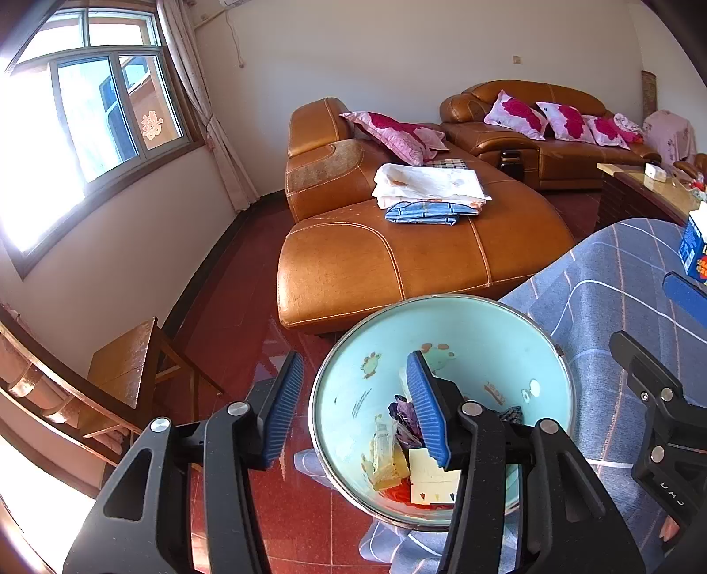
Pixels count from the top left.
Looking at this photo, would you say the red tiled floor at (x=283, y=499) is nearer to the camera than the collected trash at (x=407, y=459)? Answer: No
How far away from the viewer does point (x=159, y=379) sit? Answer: 0.80 meters
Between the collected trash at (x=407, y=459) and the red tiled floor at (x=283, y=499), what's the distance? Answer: 0.61 meters
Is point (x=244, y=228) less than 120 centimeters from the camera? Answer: No
